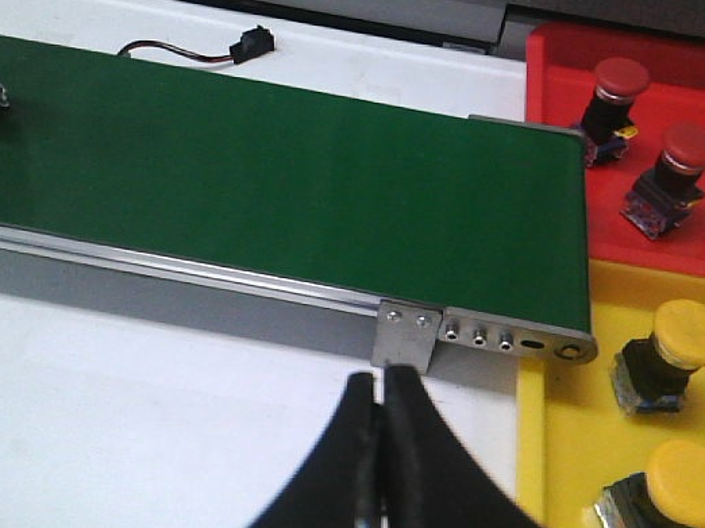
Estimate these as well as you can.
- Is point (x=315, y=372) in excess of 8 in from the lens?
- Yes
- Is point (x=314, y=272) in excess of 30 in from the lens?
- No
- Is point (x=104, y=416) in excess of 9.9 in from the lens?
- Yes
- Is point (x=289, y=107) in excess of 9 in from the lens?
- Yes
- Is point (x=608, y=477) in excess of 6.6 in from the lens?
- Yes
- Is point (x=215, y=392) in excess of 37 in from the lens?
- No
